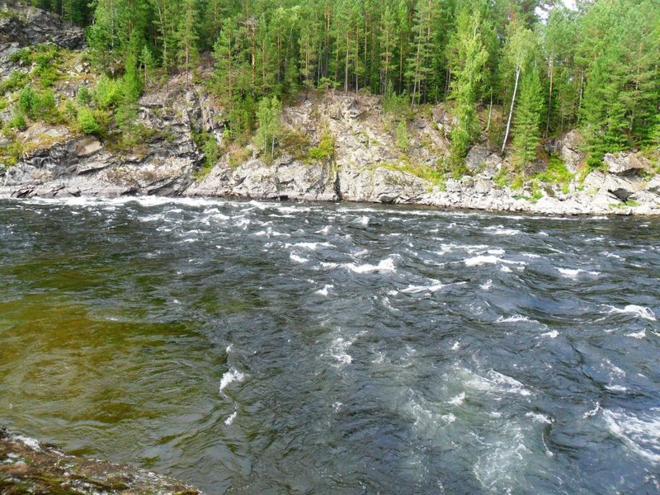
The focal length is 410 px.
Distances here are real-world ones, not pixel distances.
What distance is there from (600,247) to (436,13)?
57353 mm

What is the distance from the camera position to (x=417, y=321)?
59.5 ft

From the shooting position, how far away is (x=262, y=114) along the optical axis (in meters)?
62.5

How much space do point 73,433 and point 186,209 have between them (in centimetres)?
3911

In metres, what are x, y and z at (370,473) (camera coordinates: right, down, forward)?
(0.97, 5.40, 9.70)

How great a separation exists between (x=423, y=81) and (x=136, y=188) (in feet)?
177

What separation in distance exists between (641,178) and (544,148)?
14446 mm

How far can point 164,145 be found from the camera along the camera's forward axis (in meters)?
65.2

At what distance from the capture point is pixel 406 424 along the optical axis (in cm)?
1139

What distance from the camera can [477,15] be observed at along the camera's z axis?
64750 mm

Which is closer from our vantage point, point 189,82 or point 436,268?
point 436,268

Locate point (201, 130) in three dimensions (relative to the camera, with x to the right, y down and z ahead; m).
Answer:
(-21.89, -19.91, 69.38)

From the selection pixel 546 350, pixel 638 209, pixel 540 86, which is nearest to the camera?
pixel 546 350

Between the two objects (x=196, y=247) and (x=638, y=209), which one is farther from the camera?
(x=638, y=209)

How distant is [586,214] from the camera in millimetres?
48438

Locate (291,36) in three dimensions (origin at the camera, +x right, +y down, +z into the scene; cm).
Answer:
(-718, -3946, 7612)

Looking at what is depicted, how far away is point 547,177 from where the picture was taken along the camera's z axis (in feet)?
187

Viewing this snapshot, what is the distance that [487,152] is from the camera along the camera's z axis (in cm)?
6209

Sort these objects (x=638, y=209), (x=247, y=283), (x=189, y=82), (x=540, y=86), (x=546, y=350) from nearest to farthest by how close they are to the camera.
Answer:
(x=546, y=350)
(x=247, y=283)
(x=638, y=209)
(x=540, y=86)
(x=189, y=82)

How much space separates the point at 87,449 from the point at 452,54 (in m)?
75.8

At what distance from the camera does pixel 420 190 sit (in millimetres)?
58344

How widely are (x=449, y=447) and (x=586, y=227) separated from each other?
37.8 metres

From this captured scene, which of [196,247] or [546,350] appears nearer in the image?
[546,350]
